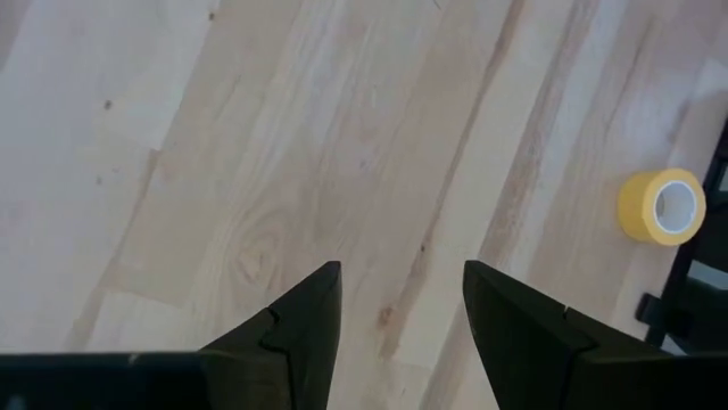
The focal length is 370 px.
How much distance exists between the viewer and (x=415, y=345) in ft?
0.917

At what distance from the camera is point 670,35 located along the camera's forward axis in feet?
1.017

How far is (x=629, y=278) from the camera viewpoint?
31.8 centimetres

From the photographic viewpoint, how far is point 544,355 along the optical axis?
0.065 metres

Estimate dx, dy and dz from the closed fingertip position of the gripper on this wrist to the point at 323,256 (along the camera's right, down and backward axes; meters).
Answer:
(-0.041, 0.015, -0.151)

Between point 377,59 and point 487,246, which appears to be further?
point 487,246

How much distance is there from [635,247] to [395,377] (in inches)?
9.25

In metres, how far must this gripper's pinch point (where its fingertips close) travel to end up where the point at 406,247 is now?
0.165

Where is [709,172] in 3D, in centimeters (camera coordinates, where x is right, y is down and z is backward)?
(30.9, -3.3, -32.9)

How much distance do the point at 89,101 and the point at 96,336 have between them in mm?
148

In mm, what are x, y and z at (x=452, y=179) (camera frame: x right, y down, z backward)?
(64, -22, -277)

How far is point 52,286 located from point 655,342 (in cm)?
46.8

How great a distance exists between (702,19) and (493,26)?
0.200 meters

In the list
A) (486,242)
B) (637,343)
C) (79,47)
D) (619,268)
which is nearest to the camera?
(637,343)

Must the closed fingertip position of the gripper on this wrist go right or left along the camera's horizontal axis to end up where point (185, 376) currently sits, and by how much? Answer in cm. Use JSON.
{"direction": "left", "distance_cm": 2.8}

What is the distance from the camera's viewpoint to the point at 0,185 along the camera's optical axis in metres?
0.217

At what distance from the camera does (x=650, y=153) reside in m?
0.314

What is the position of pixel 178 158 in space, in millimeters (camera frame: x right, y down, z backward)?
(-122, -32, -236)

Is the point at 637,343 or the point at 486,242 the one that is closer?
the point at 637,343

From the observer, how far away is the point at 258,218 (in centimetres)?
25.0

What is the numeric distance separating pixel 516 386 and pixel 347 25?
24.5cm

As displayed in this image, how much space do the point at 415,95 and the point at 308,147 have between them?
0.283 feet

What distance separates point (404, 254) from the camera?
27.3cm

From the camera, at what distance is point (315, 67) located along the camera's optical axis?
0.822ft

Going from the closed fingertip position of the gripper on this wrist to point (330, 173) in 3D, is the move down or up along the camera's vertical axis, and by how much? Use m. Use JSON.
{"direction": "up", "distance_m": 0.044}

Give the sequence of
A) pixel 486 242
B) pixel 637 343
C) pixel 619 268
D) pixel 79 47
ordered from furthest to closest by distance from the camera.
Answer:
pixel 619 268, pixel 486 242, pixel 79 47, pixel 637 343
